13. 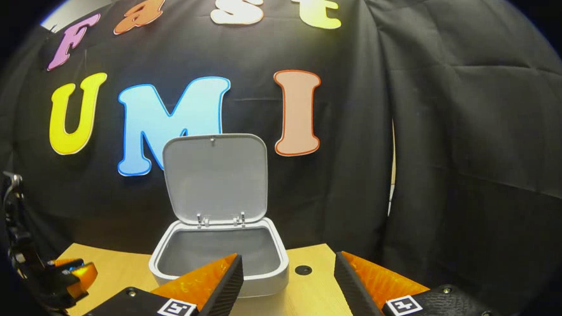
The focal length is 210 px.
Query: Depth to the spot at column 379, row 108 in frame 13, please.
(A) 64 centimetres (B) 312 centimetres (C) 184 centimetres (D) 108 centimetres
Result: A
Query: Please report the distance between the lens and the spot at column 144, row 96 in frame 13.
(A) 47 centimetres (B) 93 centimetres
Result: A
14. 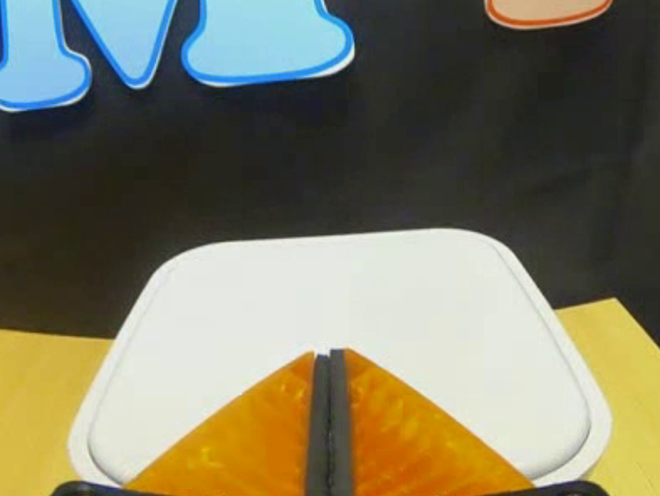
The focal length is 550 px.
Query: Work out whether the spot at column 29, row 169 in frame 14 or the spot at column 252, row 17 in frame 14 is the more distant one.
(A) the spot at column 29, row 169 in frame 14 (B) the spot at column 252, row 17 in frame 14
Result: A
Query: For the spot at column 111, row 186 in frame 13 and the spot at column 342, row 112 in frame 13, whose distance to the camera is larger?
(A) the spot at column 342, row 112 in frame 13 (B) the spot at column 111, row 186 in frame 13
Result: A
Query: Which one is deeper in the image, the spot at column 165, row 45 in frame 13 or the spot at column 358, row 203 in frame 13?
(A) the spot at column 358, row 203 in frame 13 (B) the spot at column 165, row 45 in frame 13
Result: A
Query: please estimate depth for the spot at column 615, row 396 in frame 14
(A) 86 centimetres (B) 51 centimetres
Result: B
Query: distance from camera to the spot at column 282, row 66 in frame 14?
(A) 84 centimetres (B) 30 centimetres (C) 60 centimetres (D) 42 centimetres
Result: D
